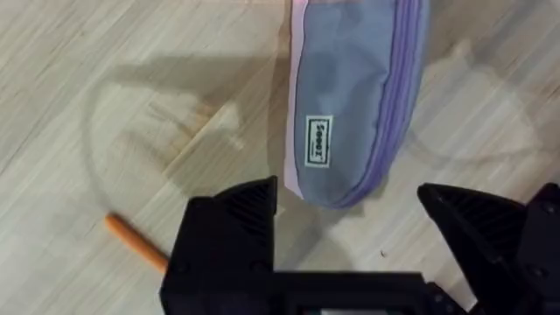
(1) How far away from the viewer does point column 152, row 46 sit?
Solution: 26.4 cm.
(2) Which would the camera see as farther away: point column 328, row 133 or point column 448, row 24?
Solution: Point column 448, row 24.
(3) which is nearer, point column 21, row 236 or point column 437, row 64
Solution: Point column 21, row 236.
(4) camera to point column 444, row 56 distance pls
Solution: 31.3 cm.
